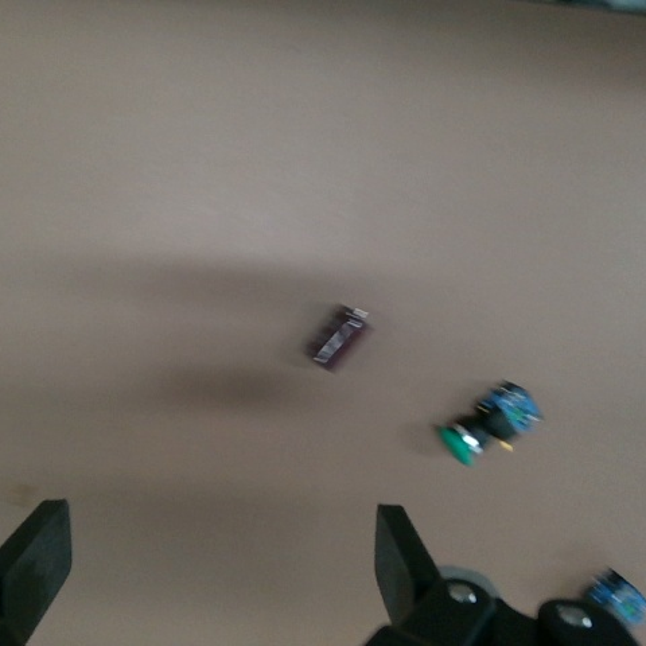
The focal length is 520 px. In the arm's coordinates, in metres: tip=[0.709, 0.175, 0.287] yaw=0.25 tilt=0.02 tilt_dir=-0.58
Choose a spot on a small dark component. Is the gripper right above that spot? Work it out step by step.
Small dark component: at (346, 323)
Going straight down, the gripper lands at: (242, 351)
Error right in the picture ~ 0.086 m
Error up in the picture ~ 0.026 m
Picture right, in the arm's axes = (cos(yaw), sin(yaw)) = (cos(0.25), sin(0.25)) = (0.969, 0.247)
Picture up, in the arm's axes = (-sin(yaw), cos(yaw)) = (-0.247, 0.969)
Move = error right * picture right + error up * picture up = 0.086 * (0.969, 0.247) + 0.026 * (-0.247, 0.969) = (0.077, 0.046) m
Goal = tip + move = (0.709, 0.175) + (0.077, 0.046) = (0.786, 0.221) m
Length of the move = sqrt(0.077**2 + 0.046**2) = 0.090 m
Lined up (within 0.02 m)? 0.090 >= 0.02, so no
